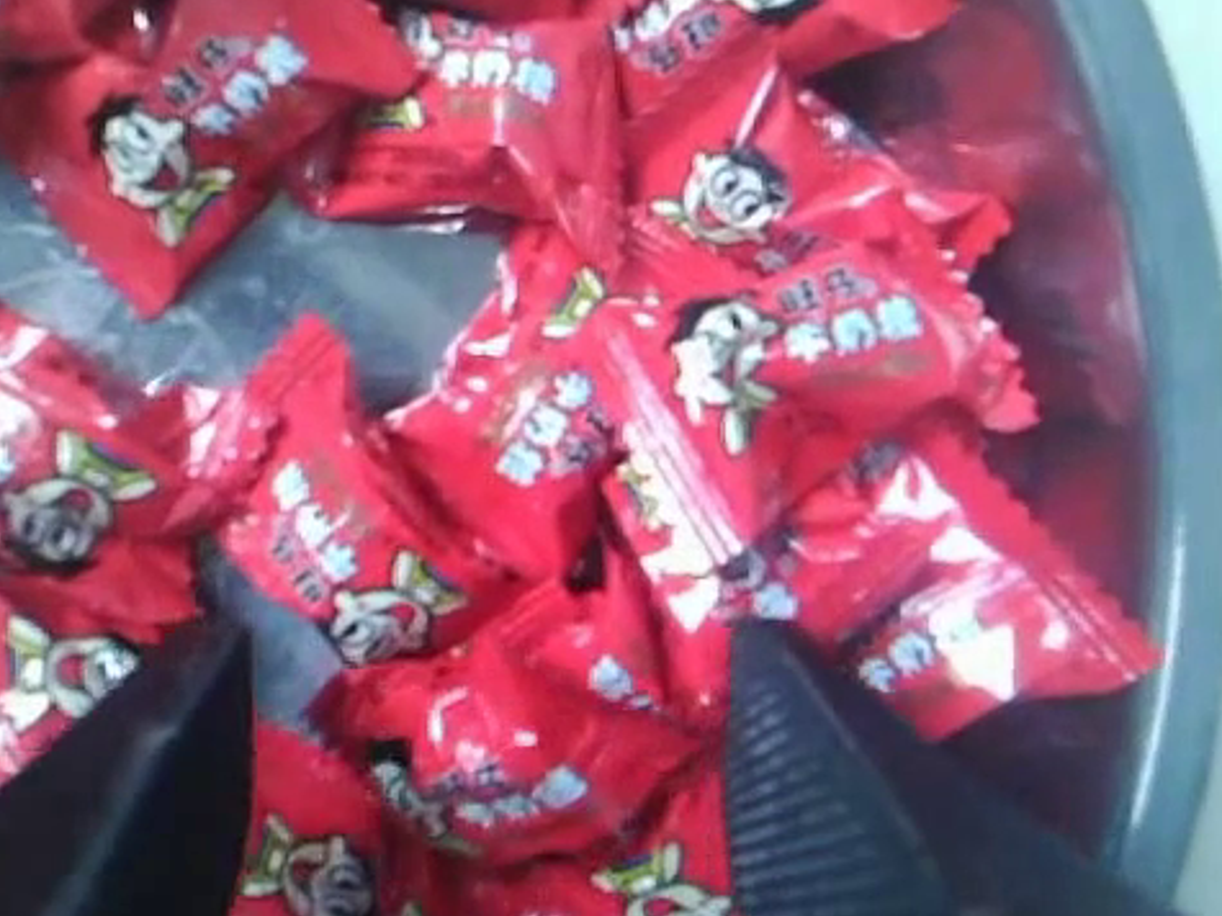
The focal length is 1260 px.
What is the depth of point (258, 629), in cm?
14.4
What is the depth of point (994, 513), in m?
0.128
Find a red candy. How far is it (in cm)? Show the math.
Pixel: (335, 531)
Opposite edges: (244, 390), (426, 649)
Size in pixels = sqrt((426 - 244)**2 + (649 - 390)**2) = 317 px
Actual size ~ 3.4 cm
Depth = focal length * actual size / size in pixels = 1260 * 3.4 / 317 = 13.5 cm
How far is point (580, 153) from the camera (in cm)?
14.0
